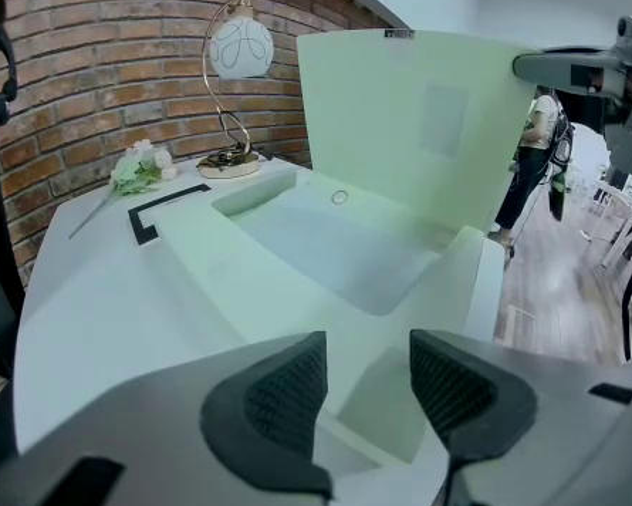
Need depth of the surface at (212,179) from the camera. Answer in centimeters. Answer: Somewhere near 47.1 cm.
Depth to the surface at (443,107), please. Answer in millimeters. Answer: I'd say 176 mm.
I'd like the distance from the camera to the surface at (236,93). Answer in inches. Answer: It's about 24.2 in away.
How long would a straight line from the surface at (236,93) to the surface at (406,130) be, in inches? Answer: ~26.4 in
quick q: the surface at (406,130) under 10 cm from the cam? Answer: no
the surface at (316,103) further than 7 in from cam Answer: yes
